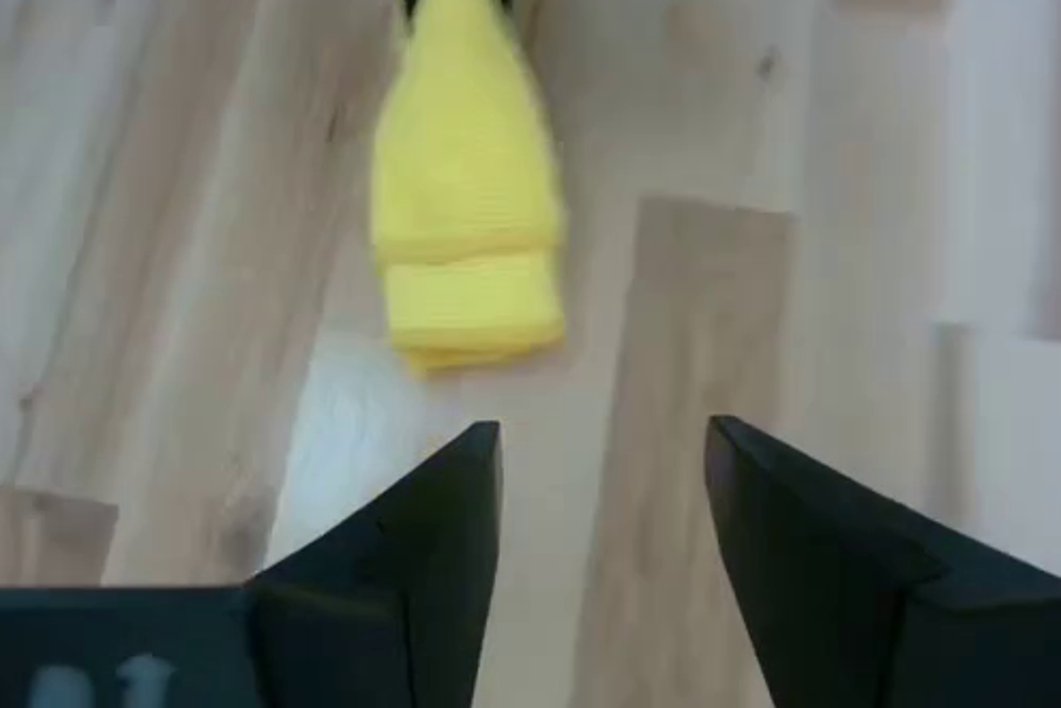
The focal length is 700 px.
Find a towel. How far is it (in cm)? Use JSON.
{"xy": [466, 192], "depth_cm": 17.1}
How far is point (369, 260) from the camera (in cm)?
20.5
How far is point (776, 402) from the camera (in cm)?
19.5
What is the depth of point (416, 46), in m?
0.180
